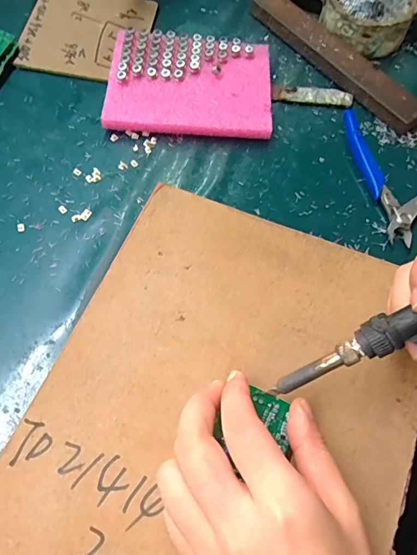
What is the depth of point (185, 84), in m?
0.358
